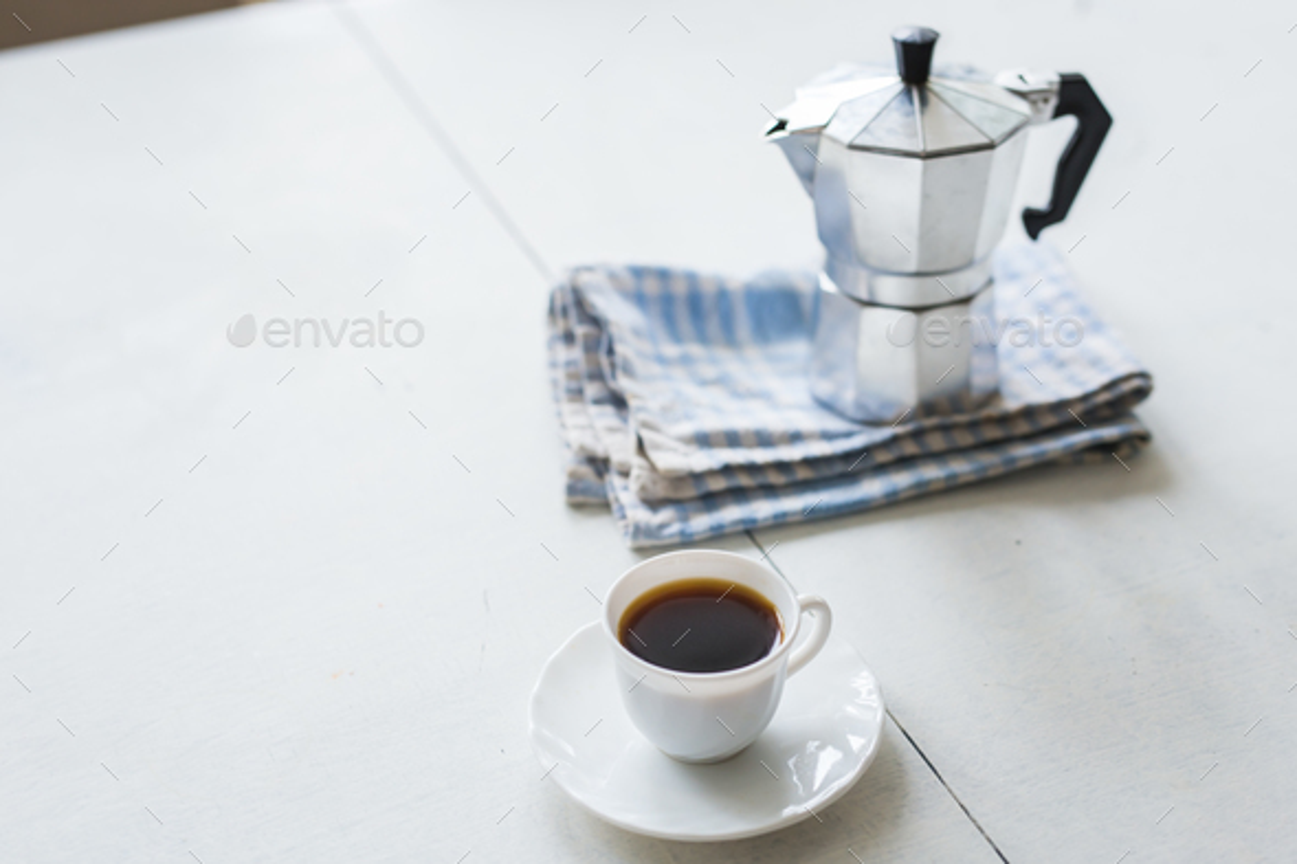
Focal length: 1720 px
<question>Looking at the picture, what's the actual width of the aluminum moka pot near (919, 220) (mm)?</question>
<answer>157 millimetres.</answer>
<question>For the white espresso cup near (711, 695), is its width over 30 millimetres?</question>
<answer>Yes.</answer>
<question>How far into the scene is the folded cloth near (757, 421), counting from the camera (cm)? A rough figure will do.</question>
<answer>73 centimetres.</answer>
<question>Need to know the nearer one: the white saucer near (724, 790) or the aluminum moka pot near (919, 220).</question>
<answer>The white saucer.</answer>
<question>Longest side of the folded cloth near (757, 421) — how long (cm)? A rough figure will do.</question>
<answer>25 centimetres.</answer>
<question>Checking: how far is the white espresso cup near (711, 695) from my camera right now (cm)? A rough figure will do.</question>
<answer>55 centimetres.</answer>
